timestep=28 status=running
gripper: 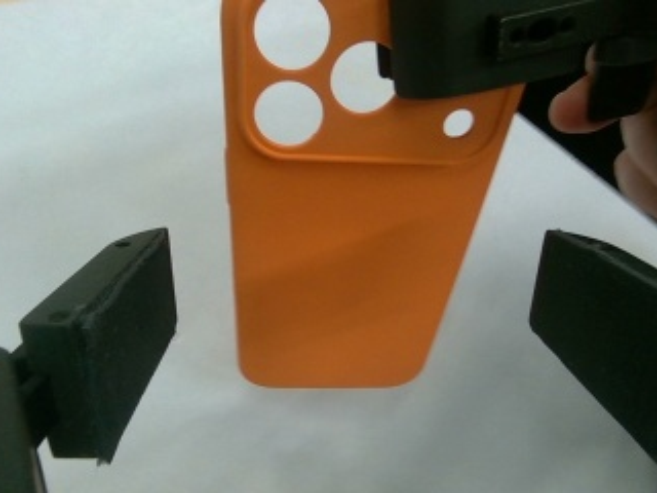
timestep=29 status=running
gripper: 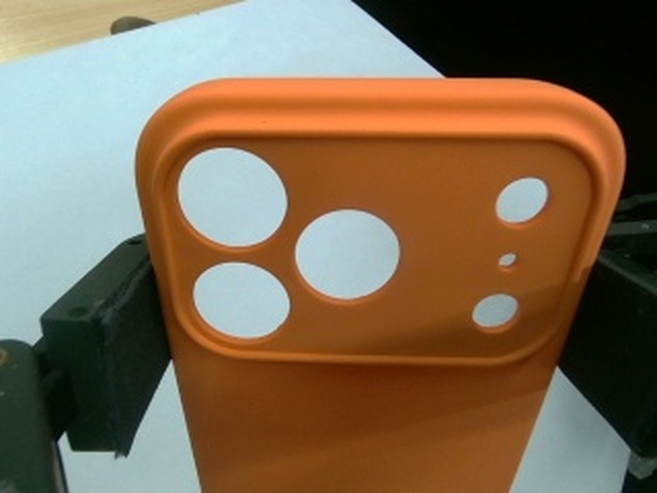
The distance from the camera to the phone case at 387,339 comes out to 3 in.
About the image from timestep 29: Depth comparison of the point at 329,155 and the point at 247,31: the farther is the point at 247,31.
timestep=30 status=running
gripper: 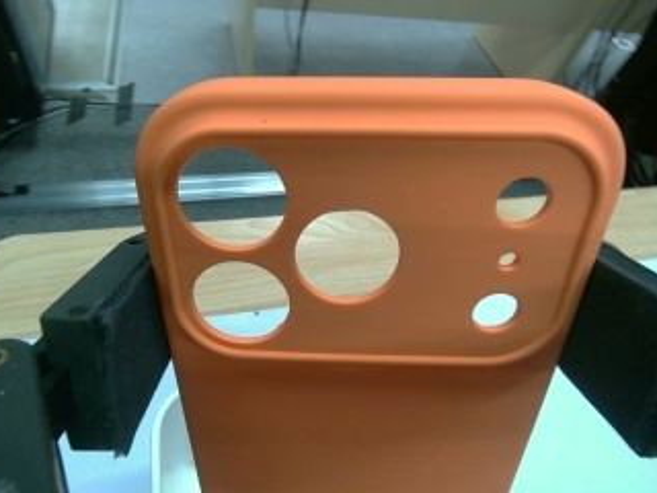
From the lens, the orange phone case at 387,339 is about 3 in away.
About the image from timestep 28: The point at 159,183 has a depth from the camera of 10 in.
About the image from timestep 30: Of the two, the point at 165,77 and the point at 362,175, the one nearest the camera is the point at 362,175.
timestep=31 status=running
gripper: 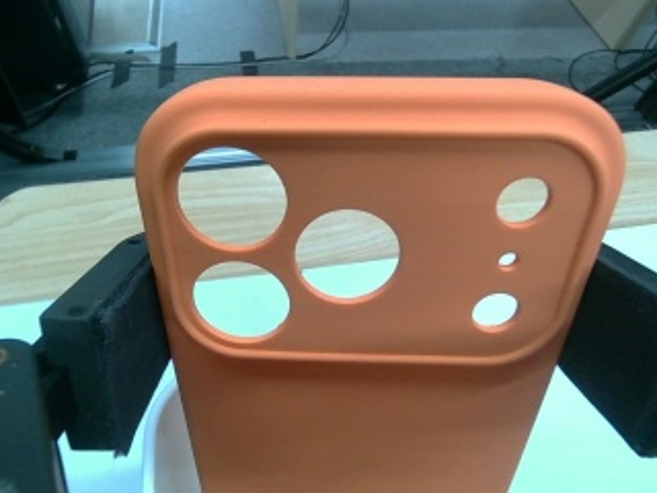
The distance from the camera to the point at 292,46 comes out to 59 in.
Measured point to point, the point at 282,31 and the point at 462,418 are 67 in apart.
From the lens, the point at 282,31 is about 62 in away.
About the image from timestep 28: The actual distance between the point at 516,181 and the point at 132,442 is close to 13 in.
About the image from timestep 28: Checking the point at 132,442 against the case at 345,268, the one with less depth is the case at 345,268.
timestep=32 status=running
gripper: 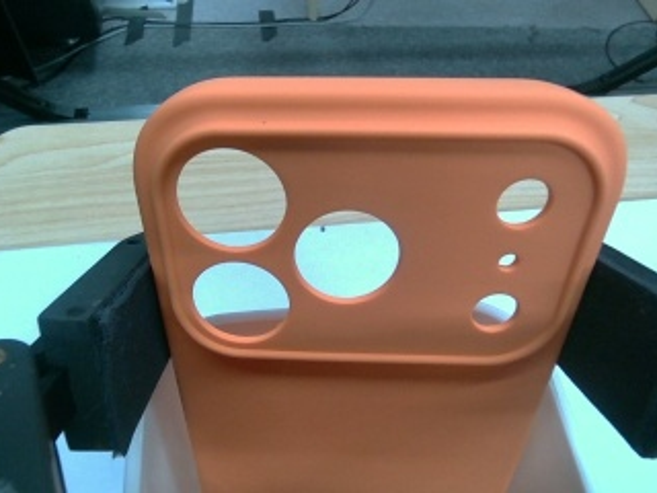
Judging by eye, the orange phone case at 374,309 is 3 in from the camera.
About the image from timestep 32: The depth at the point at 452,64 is 54 in.
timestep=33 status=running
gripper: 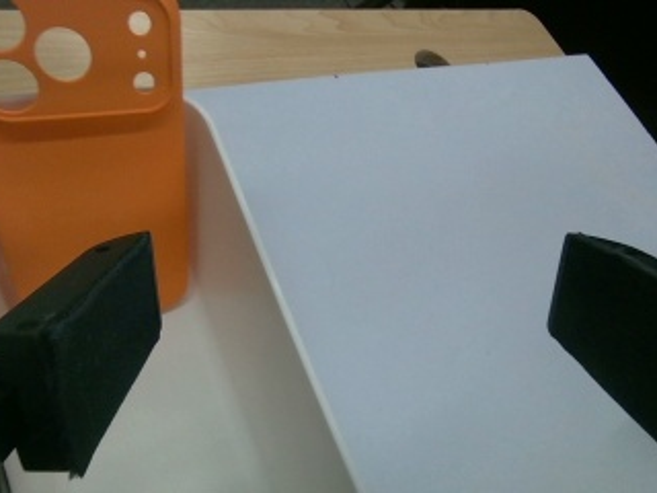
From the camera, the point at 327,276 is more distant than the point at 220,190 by 4 in.
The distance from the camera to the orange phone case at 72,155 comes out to 6 in.
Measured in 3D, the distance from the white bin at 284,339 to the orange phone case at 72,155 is 4 in.
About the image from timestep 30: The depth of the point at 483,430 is 4 in.
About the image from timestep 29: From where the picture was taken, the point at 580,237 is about 3 in away.
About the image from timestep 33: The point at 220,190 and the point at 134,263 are 4 in apart.
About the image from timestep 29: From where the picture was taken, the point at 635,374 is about 3 in away.
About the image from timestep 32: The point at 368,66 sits 53 in from the camera.
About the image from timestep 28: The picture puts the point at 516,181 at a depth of 15 in.
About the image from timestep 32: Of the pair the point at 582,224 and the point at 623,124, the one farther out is the point at 623,124.
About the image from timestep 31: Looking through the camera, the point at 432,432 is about 4 in away.
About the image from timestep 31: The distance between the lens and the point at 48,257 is 11 in.
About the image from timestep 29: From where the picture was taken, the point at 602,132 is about 3 in away.
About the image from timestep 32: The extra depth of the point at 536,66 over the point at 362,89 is 52 in.
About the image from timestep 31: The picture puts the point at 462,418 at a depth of 4 in.
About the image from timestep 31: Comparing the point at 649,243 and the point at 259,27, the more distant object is the point at 259,27.
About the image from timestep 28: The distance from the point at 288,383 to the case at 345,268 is 2 in.
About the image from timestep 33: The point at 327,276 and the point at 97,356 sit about 9 in from each other.
